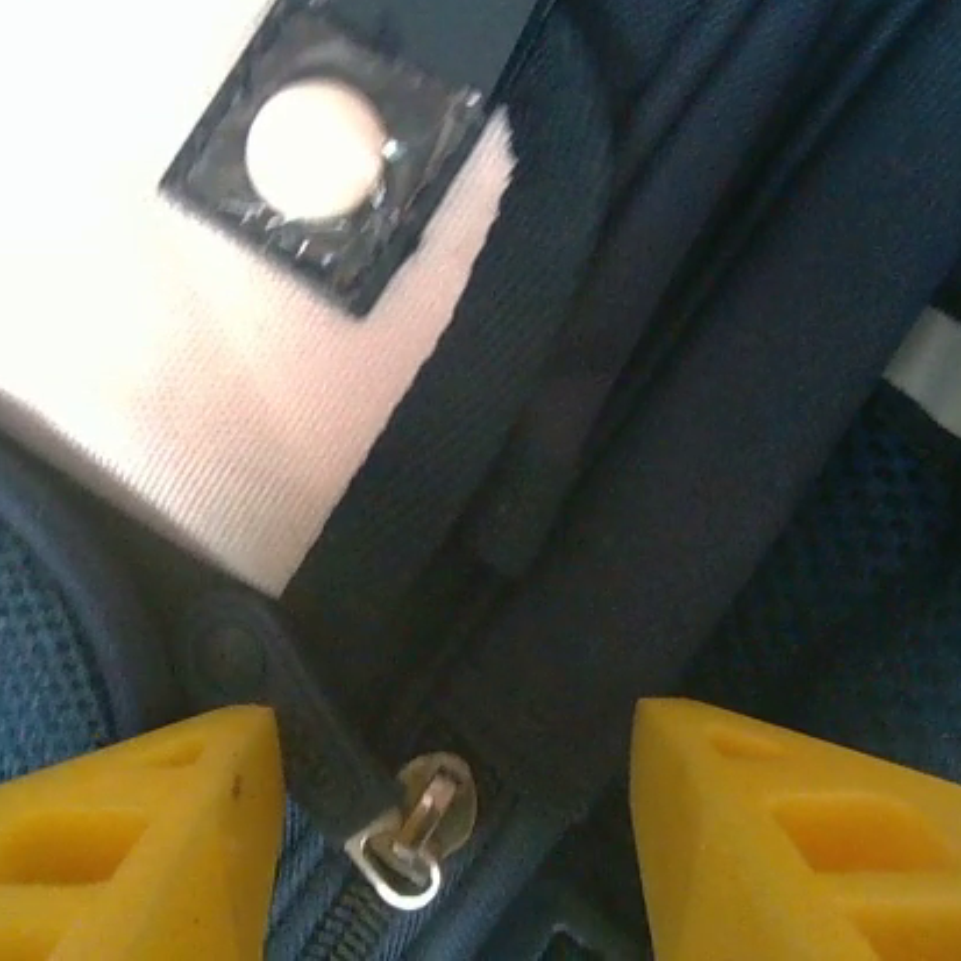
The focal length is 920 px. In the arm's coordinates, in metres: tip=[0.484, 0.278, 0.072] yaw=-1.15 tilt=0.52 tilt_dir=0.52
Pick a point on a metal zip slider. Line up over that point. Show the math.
Metal zip slider: at (401, 850)
Going straight down, the gripper lands at: (457, 735)
Error right in the picture: about -0.006 m
Error up in the picture: about -0.011 m
Picture right, in the arm's axes = (cos(yaw), sin(yaw)) = (cos(-1.15), sin(-1.15)) = (0.408, -0.913)
Picture up, in the arm's axes = (-sin(yaw), cos(yaw)) = (0.913, 0.408)
Move = error right * picture right + error up * picture up = -0.006 * (0.408, -0.913) + (-0.011) * (0.913, 0.408) = (-0.012, 0.001) m
New position = tip + move = (0.484, 0.278) + (-0.012, 0.001) = (0.472, 0.279) m
Distance to move = sqrt((-0.012)^2 + 0.001^2) = 0.012 m
Already lined up (within 0.02 m)? 0.012 < 0.02, so yes
